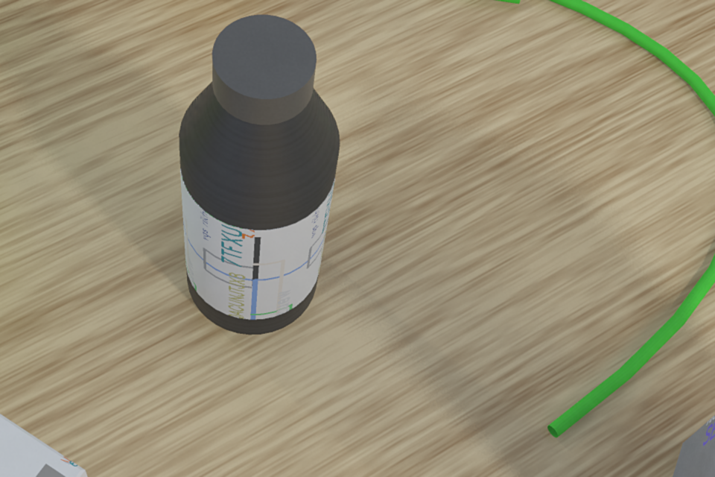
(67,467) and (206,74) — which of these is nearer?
(67,467)

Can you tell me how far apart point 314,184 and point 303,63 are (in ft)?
0.146

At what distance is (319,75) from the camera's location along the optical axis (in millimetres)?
503

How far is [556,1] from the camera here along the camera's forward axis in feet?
1.748

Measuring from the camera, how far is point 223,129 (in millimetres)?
341

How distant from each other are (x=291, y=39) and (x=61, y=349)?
6.61 inches

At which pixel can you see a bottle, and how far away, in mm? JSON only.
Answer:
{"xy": [257, 178], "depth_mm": 348}

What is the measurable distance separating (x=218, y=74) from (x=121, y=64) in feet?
0.603

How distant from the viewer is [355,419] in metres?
0.430

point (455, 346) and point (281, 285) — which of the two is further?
point (455, 346)

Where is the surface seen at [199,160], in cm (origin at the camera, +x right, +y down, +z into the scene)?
(-4.9, -2.4, 35.3)

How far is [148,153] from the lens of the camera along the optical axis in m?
0.475

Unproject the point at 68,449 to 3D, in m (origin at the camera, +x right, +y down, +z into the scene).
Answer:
(-0.105, 0.076, 0.414)

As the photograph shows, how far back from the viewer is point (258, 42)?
0.330 meters

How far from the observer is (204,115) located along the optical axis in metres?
0.347

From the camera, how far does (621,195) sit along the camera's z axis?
49.0 cm

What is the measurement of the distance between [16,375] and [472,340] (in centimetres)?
17.4

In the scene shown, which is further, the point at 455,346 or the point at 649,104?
the point at 649,104
